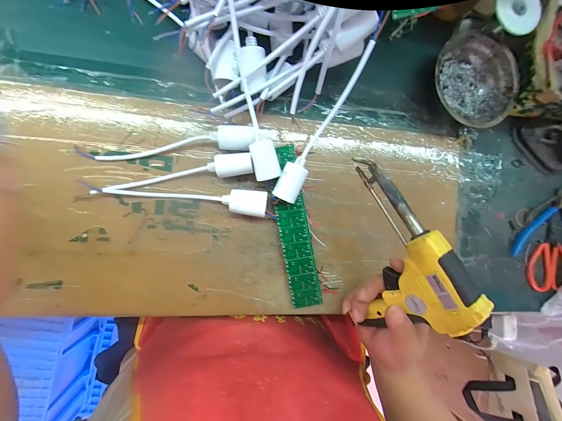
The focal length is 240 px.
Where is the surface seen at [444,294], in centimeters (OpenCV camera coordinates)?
(14.4, 7.4, 21.5)

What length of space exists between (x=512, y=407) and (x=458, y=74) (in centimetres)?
87.0

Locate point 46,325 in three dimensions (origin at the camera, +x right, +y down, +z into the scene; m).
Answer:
(-0.501, 0.246, 0.523)

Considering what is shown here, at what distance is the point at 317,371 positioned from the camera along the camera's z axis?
0.265 meters

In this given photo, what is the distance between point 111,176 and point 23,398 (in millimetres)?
609

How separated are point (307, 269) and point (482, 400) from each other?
0.824 m

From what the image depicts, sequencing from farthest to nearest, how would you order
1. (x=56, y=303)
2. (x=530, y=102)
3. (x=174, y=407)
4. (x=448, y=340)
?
(x=448, y=340) > (x=530, y=102) > (x=56, y=303) > (x=174, y=407)

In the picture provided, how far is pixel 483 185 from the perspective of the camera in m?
0.375

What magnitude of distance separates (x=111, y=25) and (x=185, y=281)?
322 mm

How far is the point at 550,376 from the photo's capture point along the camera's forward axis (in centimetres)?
63.4

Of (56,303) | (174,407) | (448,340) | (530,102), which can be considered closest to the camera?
(174,407)

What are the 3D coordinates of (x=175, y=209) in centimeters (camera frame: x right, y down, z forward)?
(-13.0, -0.1, 30.0)

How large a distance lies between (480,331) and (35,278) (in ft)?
2.236

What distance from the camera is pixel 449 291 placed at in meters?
0.211

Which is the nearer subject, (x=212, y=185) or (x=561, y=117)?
(x=212, y=185)

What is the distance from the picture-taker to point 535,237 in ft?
1.246

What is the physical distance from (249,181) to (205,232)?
0.284 ft

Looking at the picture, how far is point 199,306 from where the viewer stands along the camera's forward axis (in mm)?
306

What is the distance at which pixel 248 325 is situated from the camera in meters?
0.299

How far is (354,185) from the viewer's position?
334mm

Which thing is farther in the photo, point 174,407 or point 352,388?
point 352,388

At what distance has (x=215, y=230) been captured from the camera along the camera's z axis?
1.024 feet

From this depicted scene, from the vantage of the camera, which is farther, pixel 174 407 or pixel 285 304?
pixel 285 304
